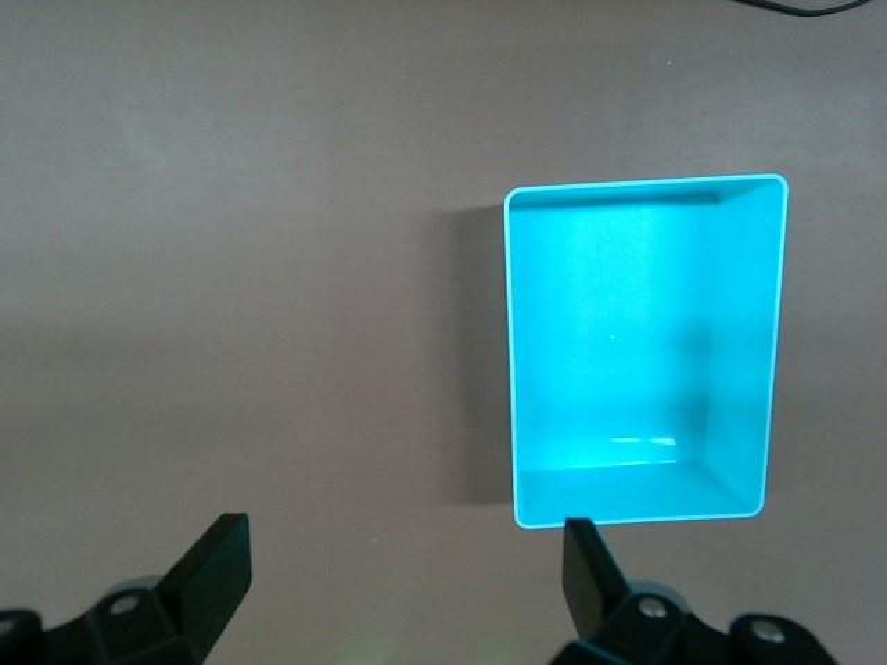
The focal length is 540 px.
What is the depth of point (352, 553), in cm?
64.1
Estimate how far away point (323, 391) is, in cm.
59.7
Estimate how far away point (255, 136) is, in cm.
53.9
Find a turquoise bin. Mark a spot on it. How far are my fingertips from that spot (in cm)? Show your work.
Where the fingertips would meet: pixel (411, 529), depth ≈ 16.4 cm
Turquoise bin: pixel (645, 283), depth ≈ 57.2 cm
Forward = object depth - fingertip depth = 57.2 - 16.4 = 40.8 cm
Right of the fingertips ≈ 22.3 cm
Down from the fingertips ≈ -11.5 cm
Distance = √(forward² + right² + down²) = √(40.8² + 22.3² + (-11.5)²) = 47.9 cm
